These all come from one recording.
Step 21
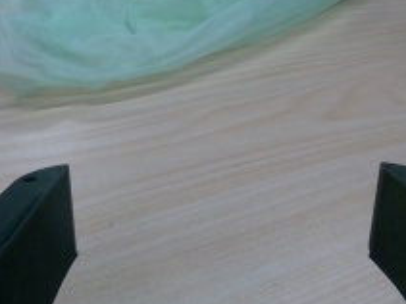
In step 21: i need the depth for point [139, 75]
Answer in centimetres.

Around 25.4 centimetres

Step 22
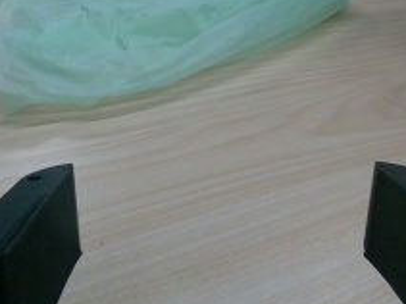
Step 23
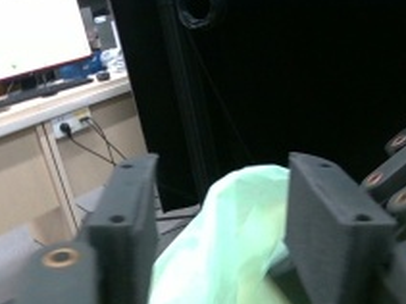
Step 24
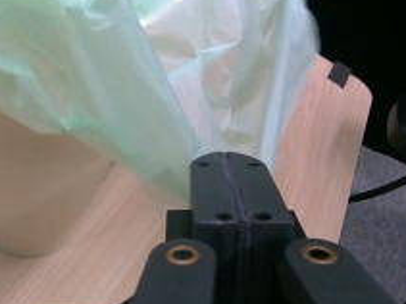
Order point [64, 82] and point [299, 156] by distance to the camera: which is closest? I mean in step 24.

Point [64, 82]

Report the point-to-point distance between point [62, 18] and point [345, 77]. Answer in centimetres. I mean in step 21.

Around 19.4 centimetres

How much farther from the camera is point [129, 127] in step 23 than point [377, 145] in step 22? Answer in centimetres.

157.2 centimetres

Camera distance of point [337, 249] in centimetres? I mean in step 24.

Around 7.4 centimetres

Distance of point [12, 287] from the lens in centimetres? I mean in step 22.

Around 6.7 centimetres

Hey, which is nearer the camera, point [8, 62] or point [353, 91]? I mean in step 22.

Point [8, 62]

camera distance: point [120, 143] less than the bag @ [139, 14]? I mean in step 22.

Yes

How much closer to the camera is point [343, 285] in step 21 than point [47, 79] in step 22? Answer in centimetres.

7.5 centimetres

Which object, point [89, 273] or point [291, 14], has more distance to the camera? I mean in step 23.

Point [291, 14]

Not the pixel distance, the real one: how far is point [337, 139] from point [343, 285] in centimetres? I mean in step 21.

Around 9.5 centimetres

